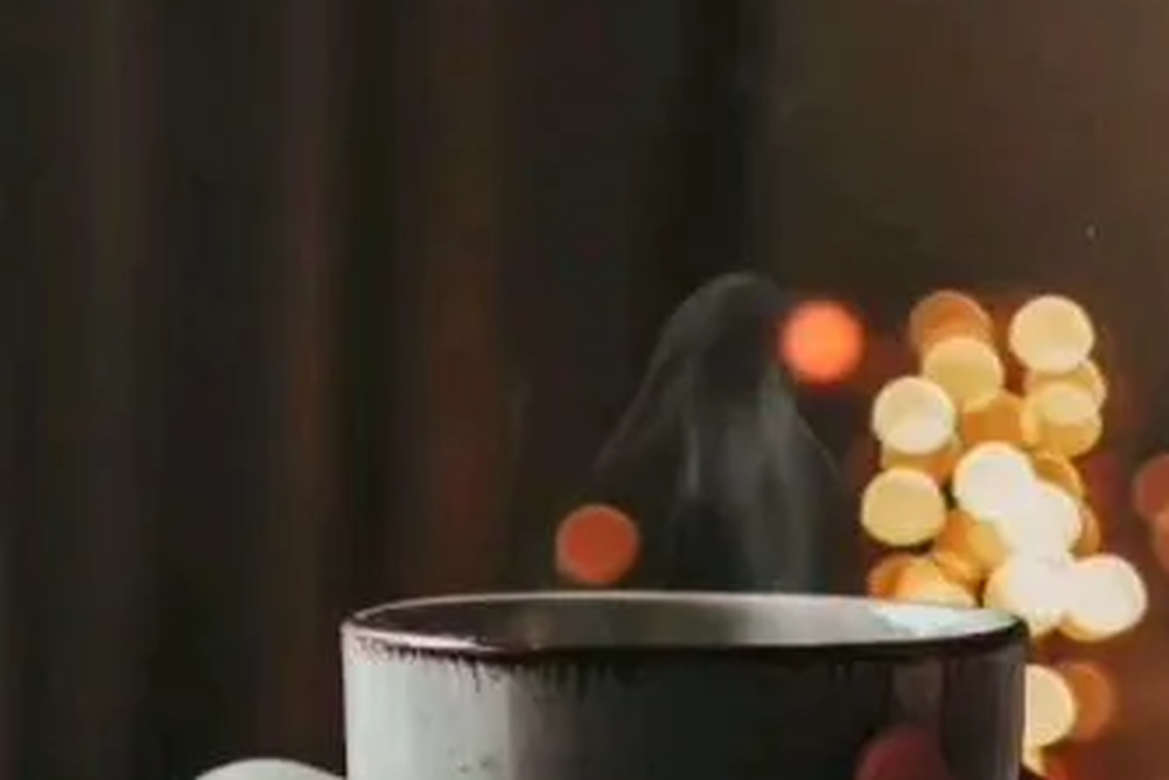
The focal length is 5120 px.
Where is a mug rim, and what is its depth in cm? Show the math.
Pixel: (785, 645)
Edge pixels: (344, 624), (1023, 631)
Apparent size = sqrt((1023 - 344)^2 + (631 - 624)^2) = 679 px
Real size: about 9.2 cm
Distance = focal length * real size / apparent size = 5120 * 9.2 / 679 = 69.4 cm
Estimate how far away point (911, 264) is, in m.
0.726
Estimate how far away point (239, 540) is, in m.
0.774
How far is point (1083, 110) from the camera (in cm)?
71.2
